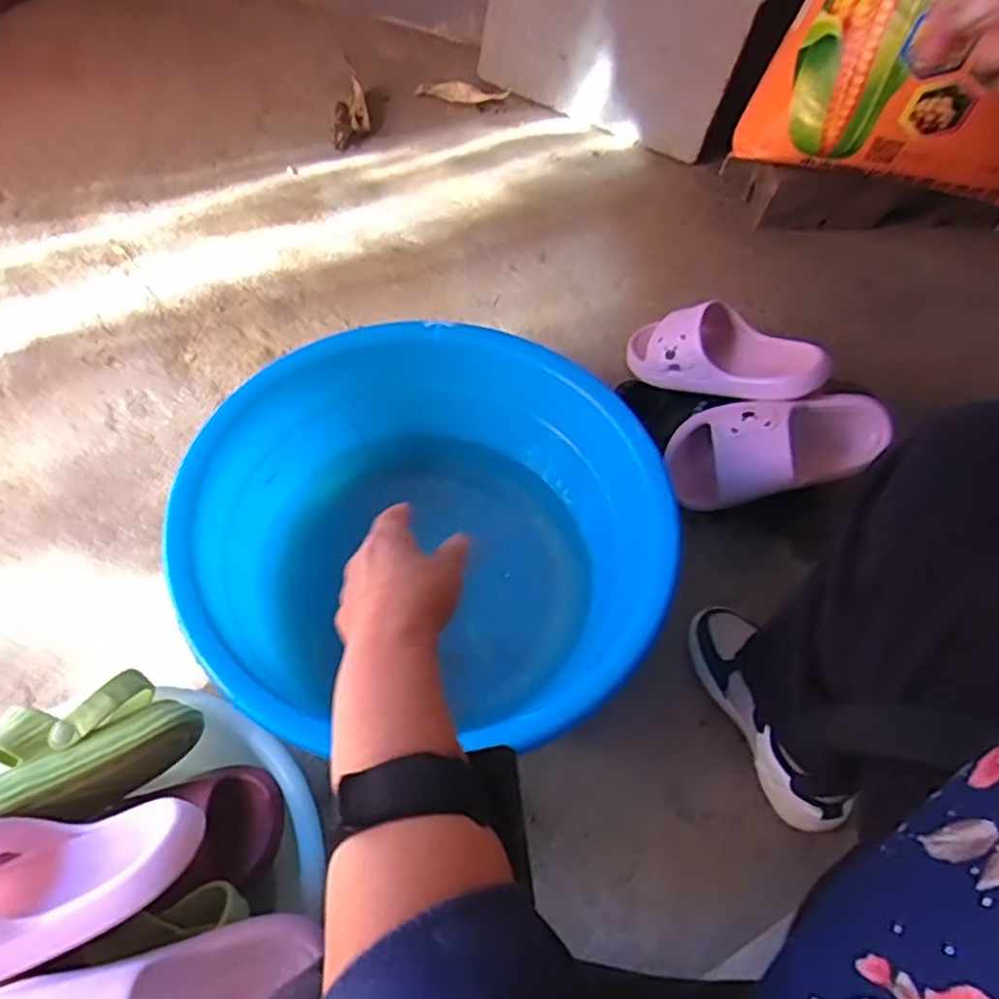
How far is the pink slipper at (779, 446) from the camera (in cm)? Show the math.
Edge pixels: (667, 470), (889, 414)
Actual size parallel to the image plane ≈ 25.3 cm
Apparent size = sqrt((889 - 667)^2 + (470 - 414)^2) = 229 px
Focal length ≈ 690 px
Depth = focal length * actual size / apparent size = 690 * 25.3 / 229 = 76.2 cm
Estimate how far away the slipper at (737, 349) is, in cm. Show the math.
Edge pixels: (629, 338), (831, 365)
Actual size parallel to the image plane ≈ 24.6 cm
Apparent size = sqrt((831 - 629)^2 + (365 - 338)^2) = 204 px
Depth = focal length * actual size / apparent size = 690 * 24.6 / 204 = 83.2 cm
